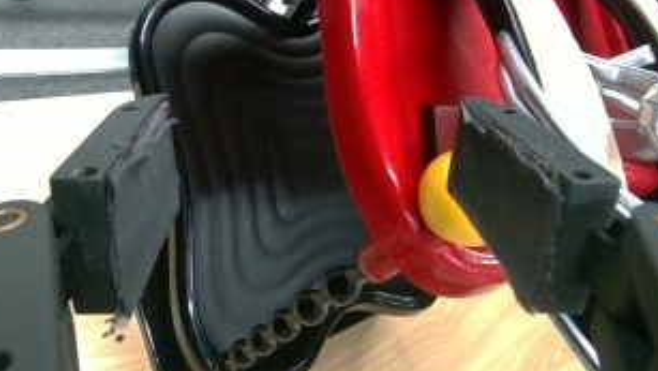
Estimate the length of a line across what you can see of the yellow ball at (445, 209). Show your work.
Physical span ~ 2.6 cm
Edge pixels: (429, 165), (458, 244)
Span in the image = sqrt((458 - 429)**2 + (244 - 165)**2) = 84 px
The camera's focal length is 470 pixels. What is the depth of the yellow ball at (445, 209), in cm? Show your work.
Depth = focal length * physical span / span in the image = 470 * 2.6 / 84 = 14.5 cm
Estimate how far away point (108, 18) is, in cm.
149.0
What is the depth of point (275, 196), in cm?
38.0
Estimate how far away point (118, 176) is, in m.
0.075
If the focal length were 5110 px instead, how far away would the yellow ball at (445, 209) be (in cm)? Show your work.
Depth = focal length * physical span / span in the image = 5110 * 2.6 / 84 = 158.2 cm
